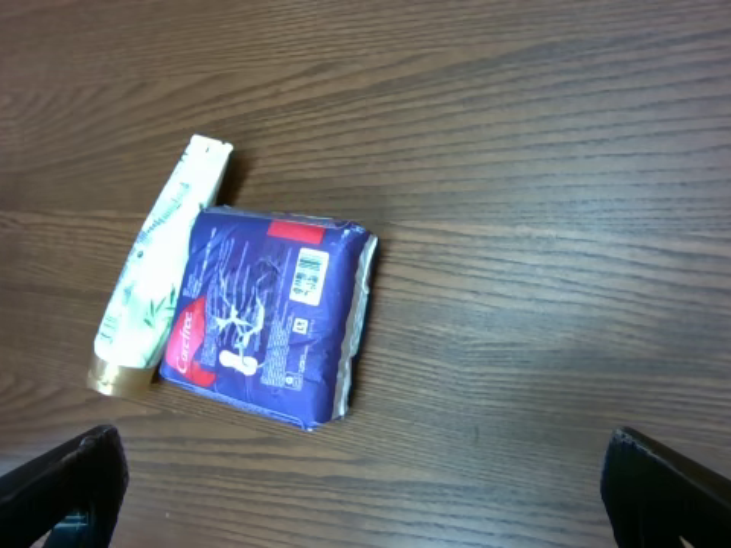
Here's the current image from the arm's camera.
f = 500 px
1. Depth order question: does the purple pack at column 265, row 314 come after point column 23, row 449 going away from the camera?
No.
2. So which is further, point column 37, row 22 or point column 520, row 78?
point column 37, row 22
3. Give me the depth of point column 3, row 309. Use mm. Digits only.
488
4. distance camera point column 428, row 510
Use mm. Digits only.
322
